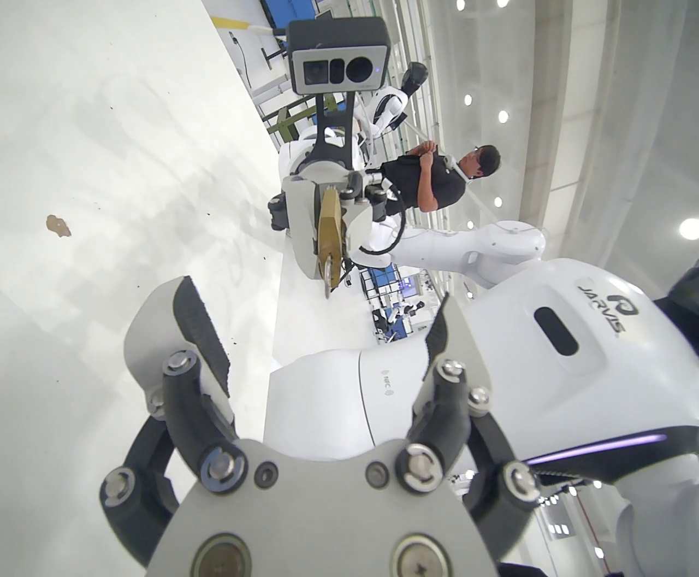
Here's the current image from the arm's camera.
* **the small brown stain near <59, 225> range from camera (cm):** 14
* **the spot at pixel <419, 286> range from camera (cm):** 532
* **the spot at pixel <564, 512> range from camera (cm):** 353
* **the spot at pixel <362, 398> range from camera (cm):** 39
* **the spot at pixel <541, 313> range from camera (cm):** 33
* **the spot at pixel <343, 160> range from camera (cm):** 25
